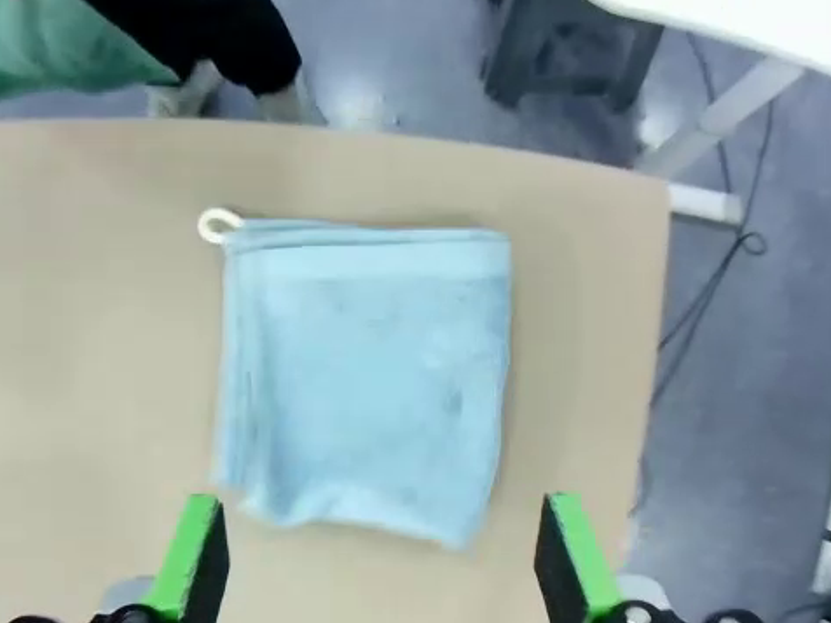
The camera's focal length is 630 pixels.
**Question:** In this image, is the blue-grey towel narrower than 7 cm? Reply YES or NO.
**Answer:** NO

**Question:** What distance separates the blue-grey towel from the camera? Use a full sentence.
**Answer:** The blue-grey towel appears at a camera distance of 36.9 cm.

